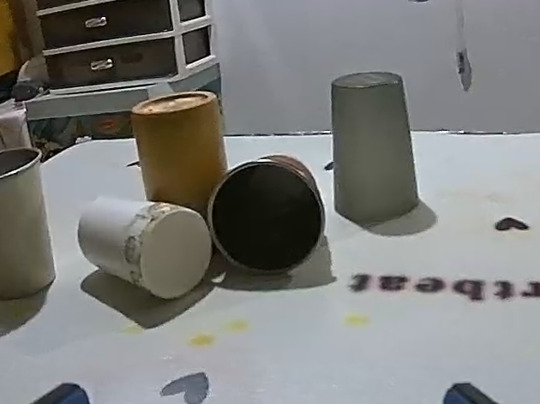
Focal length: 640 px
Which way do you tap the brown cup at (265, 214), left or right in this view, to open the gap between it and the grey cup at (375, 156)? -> Left
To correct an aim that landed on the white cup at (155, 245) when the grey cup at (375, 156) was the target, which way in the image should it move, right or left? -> Right
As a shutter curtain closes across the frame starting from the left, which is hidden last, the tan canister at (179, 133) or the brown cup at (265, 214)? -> The brown cup
